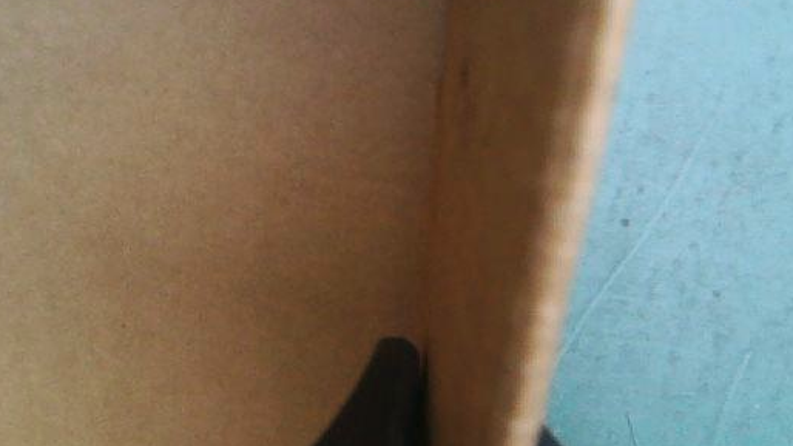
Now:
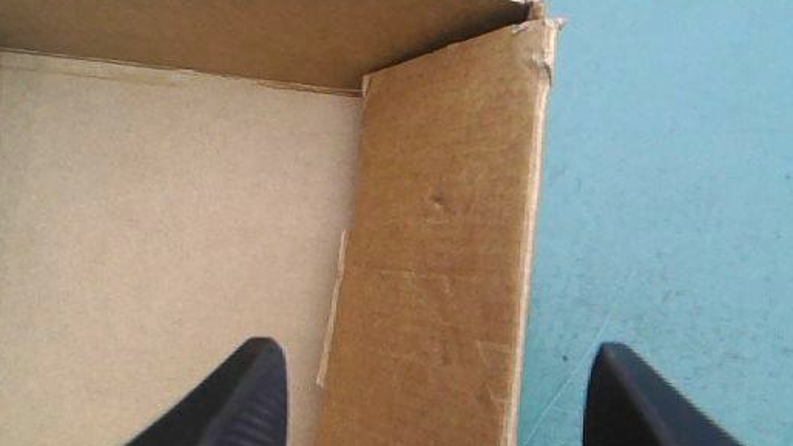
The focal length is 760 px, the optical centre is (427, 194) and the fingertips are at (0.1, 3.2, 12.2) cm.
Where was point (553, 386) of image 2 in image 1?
[607, 264]
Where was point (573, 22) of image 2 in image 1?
out of view
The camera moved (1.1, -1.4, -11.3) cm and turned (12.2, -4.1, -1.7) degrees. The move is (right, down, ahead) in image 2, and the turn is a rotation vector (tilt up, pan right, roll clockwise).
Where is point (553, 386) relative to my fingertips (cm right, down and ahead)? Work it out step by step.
Same point in image 1: (607, 264)
Lens distortion: small
With the camera's turn undone = (607, 264) rotated by (-12.2, 4.1, 1.7) degrees = (671, 443)
Shift in x = 671 - 553 = 118 px
Pixels from centre = 671 - 427 = 244 px
Depth = (focal length * move right - pixels from centre * move ahead) / shift = (760 * 1.1 - 244 * (-11.3)) / 118 = (836 - (-2757.2)) / 118 = 3593.2 / 118 = 30.5 cm
Right of the camera = (x - centre x) * depth / focal length = (553 - 427) * 30.5 / 760 = 5.1 cm
Down from the camera = (y - centre y) * depth / focal length = (386 - 194) * 30.5 / 760 = 7.7 cm
Offset = (right, down, depth) - fingertips = (5.1, 7.7, 30.5) - (0.1, 3.2, 12.2) = (5.0, 4.5, 18.3) cm
Between the fingers? no
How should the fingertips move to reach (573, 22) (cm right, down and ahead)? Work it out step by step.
Same point in image 1: out of view, so can't triangulate
Depth ≈ 32.4 cm
Right of the camera = (x - centre x) * depth / focal length = (573 - 427) * 32.4 / 760 = 6.2 cm
Down from the camera = (y - centre y) * depth / focal length = (22 - 194) * 32.4 / 760 = -7.3 cm
Offset = (right, down, depth) - fingertips = (6.2, -7.3, 32.4) - (0.1, 3.2, 12.2) = (6.1, -10.5, 20.2) cm
Between the fingers? no
